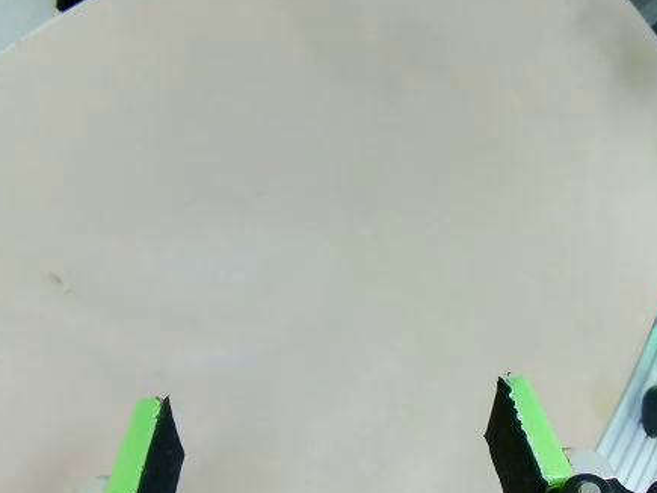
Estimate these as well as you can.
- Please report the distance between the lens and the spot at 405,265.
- Maybe 441mm.
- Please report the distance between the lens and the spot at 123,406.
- Maybe 330mm.
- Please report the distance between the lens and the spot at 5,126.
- Maybe 351mm.
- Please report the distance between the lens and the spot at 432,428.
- Maybe 408mm.
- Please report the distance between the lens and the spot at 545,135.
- Maybe 558mm.
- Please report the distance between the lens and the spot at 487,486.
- Maybe 411mm.
